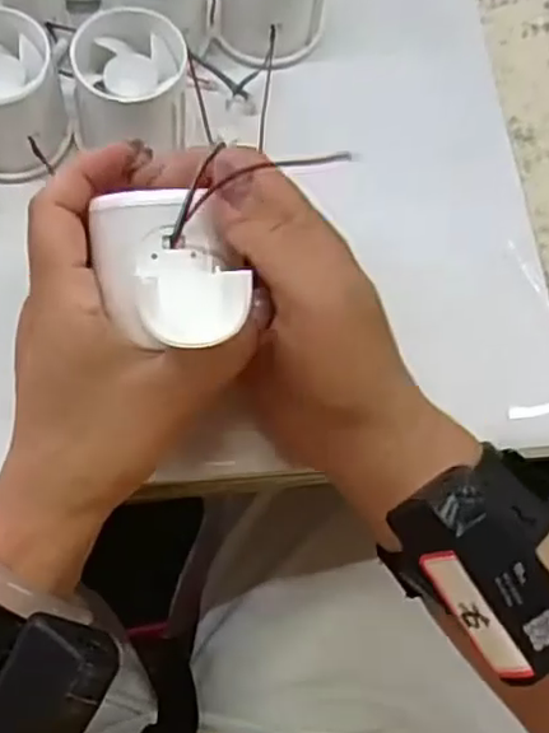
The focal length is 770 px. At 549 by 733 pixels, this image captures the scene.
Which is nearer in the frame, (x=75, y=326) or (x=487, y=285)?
(x=75, y=326)

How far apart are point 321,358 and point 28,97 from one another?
0.184 metres

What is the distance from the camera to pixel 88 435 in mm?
256

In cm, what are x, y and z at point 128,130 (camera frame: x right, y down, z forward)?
(-6.6, -10.5, 35.1)

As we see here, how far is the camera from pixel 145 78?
0.358 m

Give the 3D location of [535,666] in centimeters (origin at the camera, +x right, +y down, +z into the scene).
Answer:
(8.3, 9.6, 24.6)

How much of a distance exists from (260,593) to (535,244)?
0.239 m

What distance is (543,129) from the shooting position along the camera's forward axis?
0.416m

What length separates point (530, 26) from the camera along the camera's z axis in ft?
1.439

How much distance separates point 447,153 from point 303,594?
0.815 feet

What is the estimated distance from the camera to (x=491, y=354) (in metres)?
0.371

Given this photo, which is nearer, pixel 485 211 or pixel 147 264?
pixel 147 264

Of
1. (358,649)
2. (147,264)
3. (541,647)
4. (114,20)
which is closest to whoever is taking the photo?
(541,647)

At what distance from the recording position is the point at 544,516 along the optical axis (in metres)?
0.288

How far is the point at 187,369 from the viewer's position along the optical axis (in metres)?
0.265

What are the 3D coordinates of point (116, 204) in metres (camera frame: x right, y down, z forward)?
(-0.058, -0.059, 0.282)

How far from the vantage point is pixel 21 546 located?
0.836ft

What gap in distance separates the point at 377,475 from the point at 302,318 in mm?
68

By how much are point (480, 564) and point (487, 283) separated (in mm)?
174

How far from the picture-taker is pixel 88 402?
0.256 m

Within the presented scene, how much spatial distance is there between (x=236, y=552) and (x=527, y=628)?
269 millimetres

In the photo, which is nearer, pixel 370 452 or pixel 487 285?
pixel 370 452

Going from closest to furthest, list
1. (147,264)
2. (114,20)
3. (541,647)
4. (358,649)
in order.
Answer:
1. (541,647)
2. (147,264)
3. (114,20)
4. (358,649)
